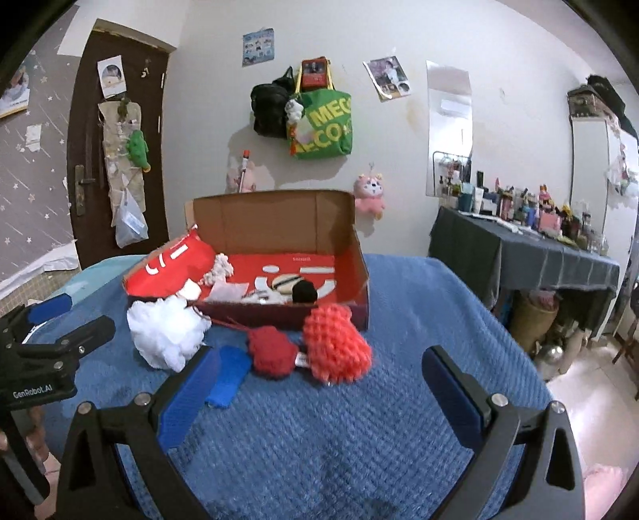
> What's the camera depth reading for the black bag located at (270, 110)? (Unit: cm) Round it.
approx. 99 cm
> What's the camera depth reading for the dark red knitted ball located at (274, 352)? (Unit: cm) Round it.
approx. 22 cm
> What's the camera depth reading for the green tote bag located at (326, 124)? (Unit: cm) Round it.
approx. 102 cm
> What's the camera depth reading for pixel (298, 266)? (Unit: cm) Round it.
approx. 47 cm
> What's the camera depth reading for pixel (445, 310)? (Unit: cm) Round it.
approx. 32 cm
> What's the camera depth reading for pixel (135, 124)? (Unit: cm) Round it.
approx. 93 cm
